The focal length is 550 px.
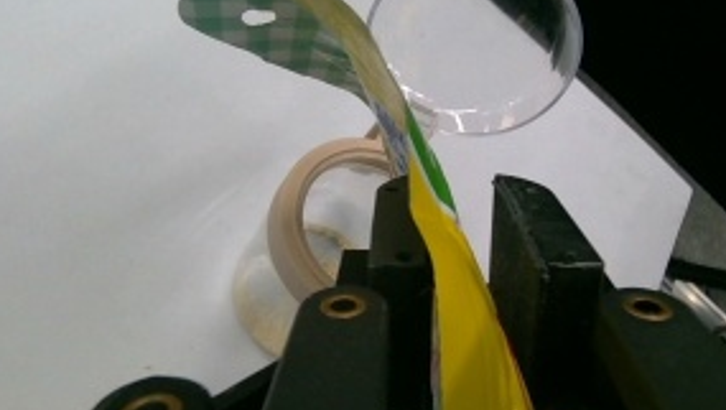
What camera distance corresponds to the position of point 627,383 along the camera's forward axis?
0.203 feet

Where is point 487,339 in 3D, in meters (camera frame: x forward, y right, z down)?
(0.076, 0.018, 0.019)

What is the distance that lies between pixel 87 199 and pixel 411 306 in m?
0.24

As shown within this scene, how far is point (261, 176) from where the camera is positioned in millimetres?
315

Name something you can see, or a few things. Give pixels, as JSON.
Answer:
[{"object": "beige tape roll", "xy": [304, 220]}]

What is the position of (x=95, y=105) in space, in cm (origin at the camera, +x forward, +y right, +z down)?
(29.7, -13.7, -5.1)

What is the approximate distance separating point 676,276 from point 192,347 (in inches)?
56.00

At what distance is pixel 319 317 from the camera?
0.07m

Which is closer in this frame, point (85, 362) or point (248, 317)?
point (85, 362)

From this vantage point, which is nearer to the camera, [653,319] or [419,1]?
[653,319]

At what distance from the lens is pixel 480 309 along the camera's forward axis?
79 millimetres

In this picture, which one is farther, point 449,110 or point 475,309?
point 449,110

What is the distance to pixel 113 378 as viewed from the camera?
24.7 centimetres

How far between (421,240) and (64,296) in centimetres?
22.0

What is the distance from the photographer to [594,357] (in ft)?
0.25

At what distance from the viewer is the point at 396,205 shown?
0.10 m

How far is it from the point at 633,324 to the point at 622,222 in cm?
38.2

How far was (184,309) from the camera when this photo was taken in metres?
0.27
